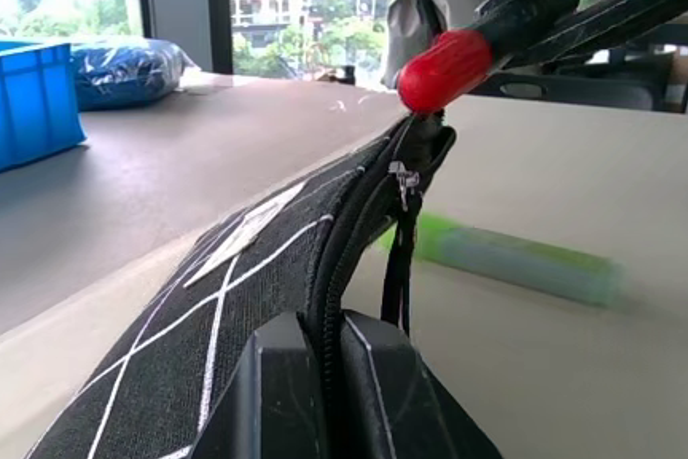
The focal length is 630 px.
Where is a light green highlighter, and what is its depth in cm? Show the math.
Pixel: (567, 273)
Endpoints: (510, 283), (521, 240)
Apparent span = √((521 - 510)² + (283 - 240)²) = 44 px
Actual span ≈ 2.0 cm
Distance from the camera = focal length × actual span / apparent span = 630 × 2.0 / 44 = 28.6 cm
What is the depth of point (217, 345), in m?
0.136
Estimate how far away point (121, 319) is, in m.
0.266
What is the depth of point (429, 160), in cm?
14.7
